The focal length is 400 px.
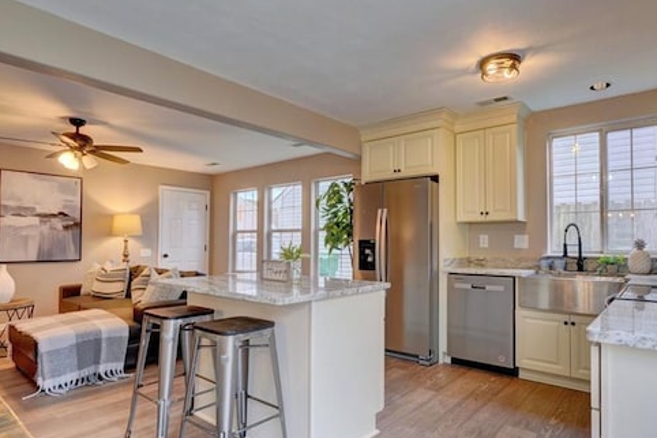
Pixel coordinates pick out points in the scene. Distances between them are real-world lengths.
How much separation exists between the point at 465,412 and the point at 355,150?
279 centimetres

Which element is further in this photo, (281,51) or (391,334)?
(391,334)

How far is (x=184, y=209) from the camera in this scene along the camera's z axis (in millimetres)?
7083

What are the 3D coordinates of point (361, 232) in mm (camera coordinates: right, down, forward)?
(369, 150, 4216)

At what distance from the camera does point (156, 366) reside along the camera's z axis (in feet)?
12.4

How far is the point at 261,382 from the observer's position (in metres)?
2.23

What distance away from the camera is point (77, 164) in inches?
166

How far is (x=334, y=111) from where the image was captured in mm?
3855

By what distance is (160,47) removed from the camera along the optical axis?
106 inches

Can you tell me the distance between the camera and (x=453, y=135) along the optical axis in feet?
12.9

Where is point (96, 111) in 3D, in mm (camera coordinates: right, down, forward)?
(-2193, -1017, 4000)

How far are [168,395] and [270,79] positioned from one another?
89.7 inches

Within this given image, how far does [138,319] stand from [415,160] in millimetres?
3051

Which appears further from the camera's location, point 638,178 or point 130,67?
point 638,178

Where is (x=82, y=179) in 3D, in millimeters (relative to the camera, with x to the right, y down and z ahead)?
(-3471, -550, 5955)

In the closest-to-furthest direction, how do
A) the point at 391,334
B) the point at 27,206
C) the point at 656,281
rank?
the point at 656,281
the point at 391,334
the point at 27,206

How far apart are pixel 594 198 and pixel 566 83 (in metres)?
1.08

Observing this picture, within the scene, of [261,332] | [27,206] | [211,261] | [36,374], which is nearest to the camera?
[261,332]

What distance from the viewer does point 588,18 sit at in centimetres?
217

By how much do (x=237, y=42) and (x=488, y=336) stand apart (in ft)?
9.94

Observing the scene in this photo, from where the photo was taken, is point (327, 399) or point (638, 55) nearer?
point (327, 399)

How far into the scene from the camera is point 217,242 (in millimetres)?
7314

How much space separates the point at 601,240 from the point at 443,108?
184 centimetres
